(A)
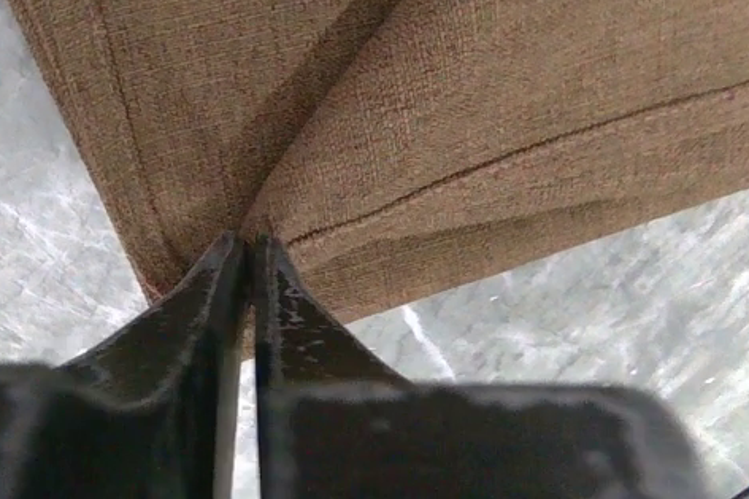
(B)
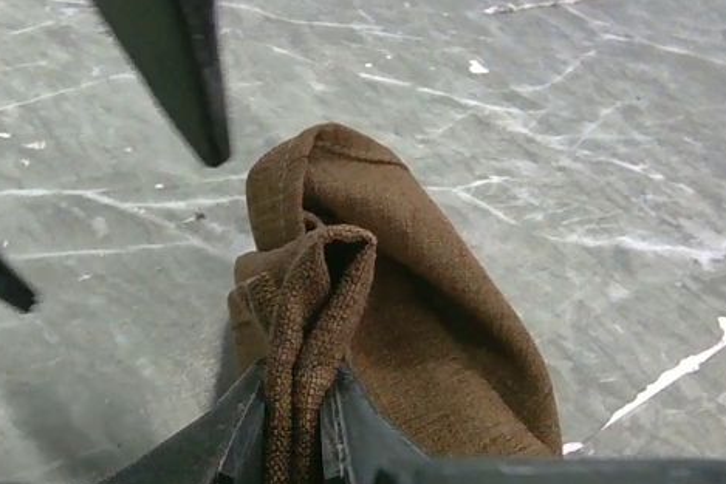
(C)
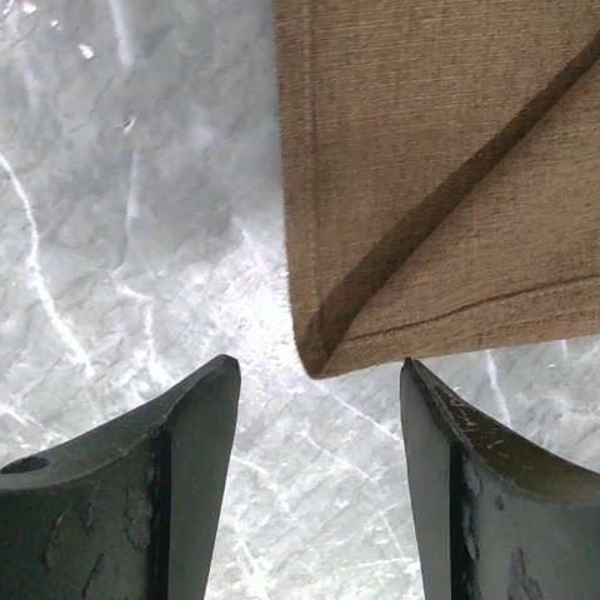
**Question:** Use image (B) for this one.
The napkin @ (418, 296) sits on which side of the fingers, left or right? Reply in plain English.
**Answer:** With respect to the fingers, the napkin @ (418, 296) is located on the right.

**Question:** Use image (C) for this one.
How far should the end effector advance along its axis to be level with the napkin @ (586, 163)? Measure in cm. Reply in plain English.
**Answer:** Along where the gripper points, the separation between its tips and the napkin @ (586, 163) is 5.8 centimetres.

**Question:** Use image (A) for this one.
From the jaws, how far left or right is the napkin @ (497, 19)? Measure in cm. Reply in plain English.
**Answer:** With respect to the gripper tips, the lateral displacement of the napkin @ (497, 19) is 5.1 centimetres to the right.

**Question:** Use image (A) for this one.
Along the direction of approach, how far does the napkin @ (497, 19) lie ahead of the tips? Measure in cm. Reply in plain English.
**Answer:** Ignoring sideways offset, the napkin @ (497, 19) is ahead of the fingertips along the tool axis by 3.4 centimetres.

